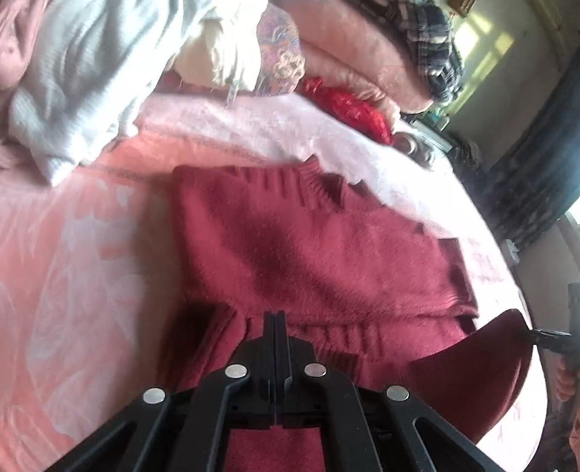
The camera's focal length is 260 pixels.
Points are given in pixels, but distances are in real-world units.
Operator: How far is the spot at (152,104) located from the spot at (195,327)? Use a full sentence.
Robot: The estimated distance from the spot at (195,327) to the spot at (152,104) is 38.3 cm.
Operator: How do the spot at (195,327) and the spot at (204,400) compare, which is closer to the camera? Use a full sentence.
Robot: Looking at the spot at (195,327) and the spot at (204,400), what sits nearer the lens is the spot at (204,400).
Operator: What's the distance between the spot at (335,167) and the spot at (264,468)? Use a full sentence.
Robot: The distance separating the spot at (335,167) and the spot at (264,468) is roughly 45.6 cm.
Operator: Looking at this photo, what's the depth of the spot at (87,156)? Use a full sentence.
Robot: The camera sees the spot at (87,156) at a depth of 23.6 cm.
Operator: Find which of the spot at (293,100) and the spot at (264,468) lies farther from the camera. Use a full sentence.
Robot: In terms of distance to the camera, between the spot at (293,100) and the spot at (264,468) the larger belongs to the spot at (293,100).
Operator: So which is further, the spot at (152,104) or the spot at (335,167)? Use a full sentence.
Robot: Of the spot at (152,104) and the spot at (335,167), the camera is farther from the spot at (335,167).
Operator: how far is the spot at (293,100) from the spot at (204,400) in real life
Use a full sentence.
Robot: The distance from the spot at (204,400) to the spot at (293,100) is 67.3 cm.
